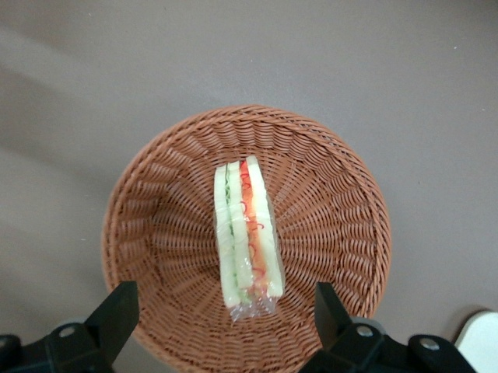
Input: A hand reaching in from which edge of the photo is more likely to knock the basket near (331, 213), left or right?
Output: right
Input: Which way should I slide the picture under the crop box to centre the basket near (331, 213), left or right?
Output: left
Input: After flipping this image so top swaps with bottom, is the black machine near (87, 347) on the right or left?
Output: left
